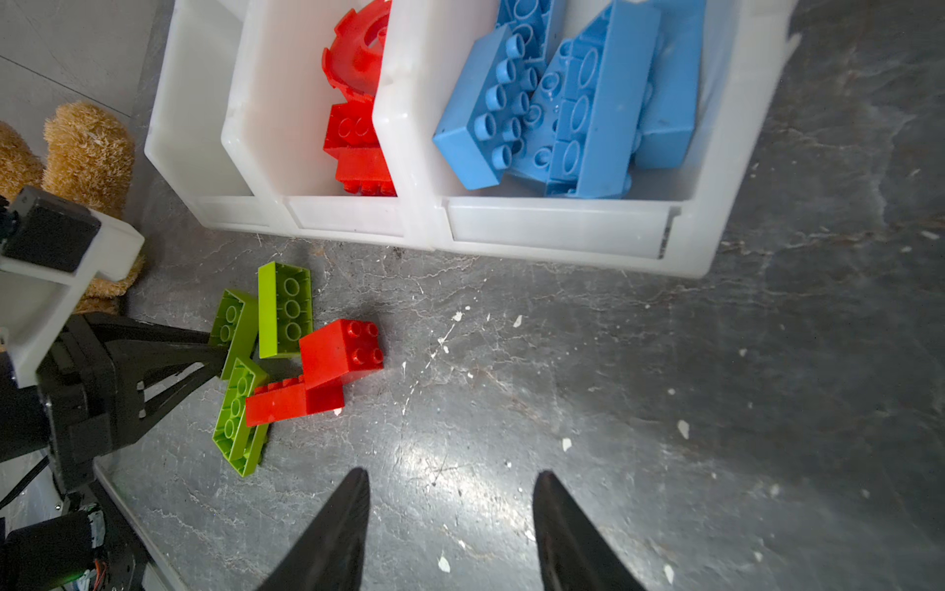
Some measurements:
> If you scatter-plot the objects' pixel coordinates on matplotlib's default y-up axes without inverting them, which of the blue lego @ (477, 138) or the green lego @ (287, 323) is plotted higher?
the green lego
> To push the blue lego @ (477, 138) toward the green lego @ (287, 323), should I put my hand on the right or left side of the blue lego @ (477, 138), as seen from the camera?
right
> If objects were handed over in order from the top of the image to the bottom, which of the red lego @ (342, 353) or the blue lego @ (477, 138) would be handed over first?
the blue lego
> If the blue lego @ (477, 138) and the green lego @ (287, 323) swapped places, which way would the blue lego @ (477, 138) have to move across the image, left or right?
left
